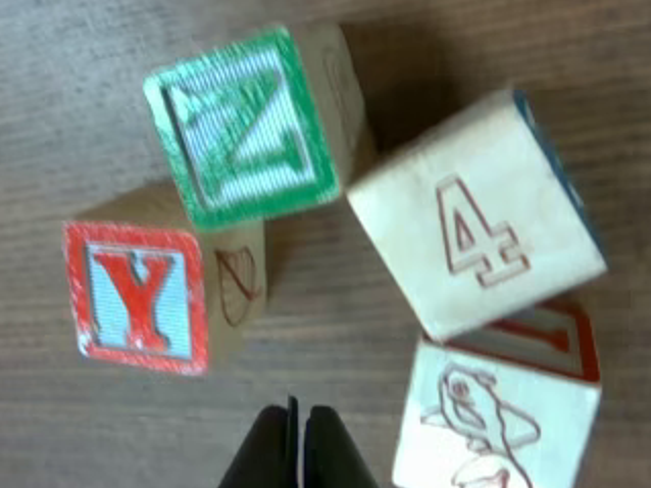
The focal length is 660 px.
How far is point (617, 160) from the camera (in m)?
0.122
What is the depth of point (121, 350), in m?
0.133
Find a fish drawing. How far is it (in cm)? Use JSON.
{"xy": [498, 429], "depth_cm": 11.1}
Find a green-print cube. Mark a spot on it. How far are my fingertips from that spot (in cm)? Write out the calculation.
Where the fingertips would meet: pixel (298, 437), depth ~ 9.5 cm
Green-print cube: pixel (258, 107), depth ~ 11.0 cm
Ahead = object depth - fingertip depth = 11.0 - 9.5 = 1.5 cm
Right of the fingertips ~ -0.7 cm
Down from the fingertips ~ -4.9 cm
Straight-line distance = sqrt(ahead**2 + right**2 + down**2) = sqrt(1.5**2 + (-0.7)**2 + (-4.9)**2) = 5.2 cm
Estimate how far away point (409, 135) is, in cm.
13.3
